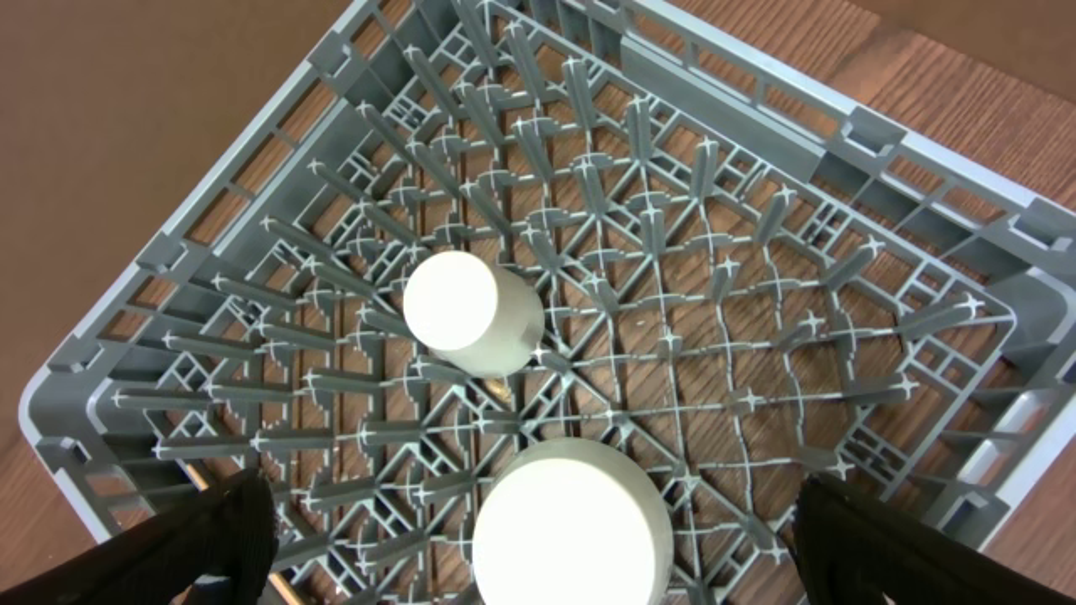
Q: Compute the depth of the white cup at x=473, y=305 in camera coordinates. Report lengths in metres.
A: Roughly 0.304 m
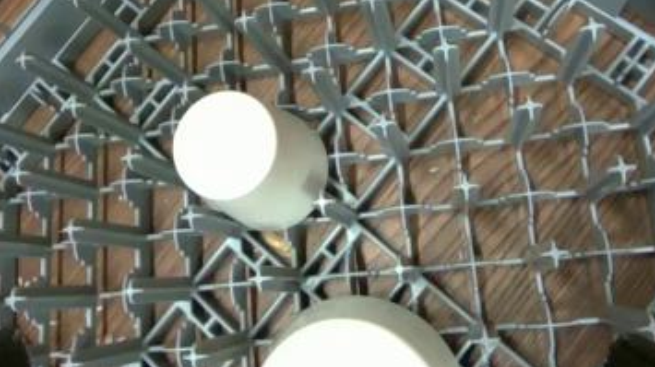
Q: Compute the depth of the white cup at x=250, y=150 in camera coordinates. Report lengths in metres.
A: Roughly 0.304 m
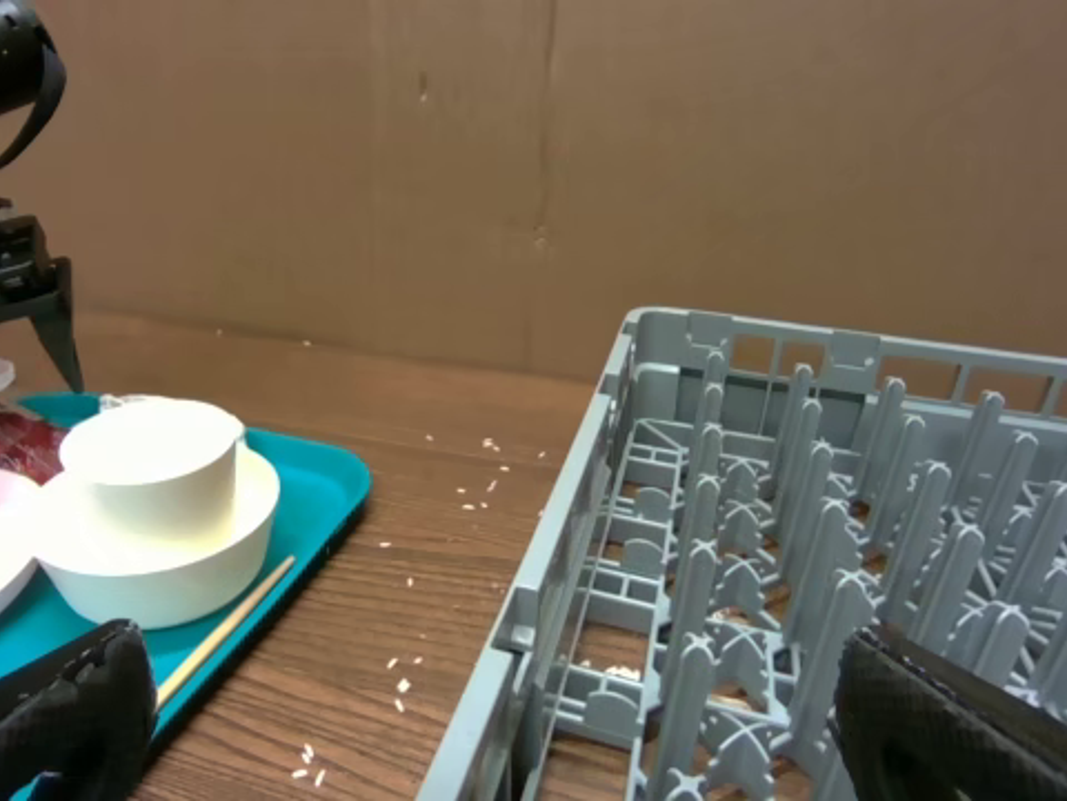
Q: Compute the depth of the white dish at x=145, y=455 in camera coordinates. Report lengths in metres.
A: Roughly 0.324 m
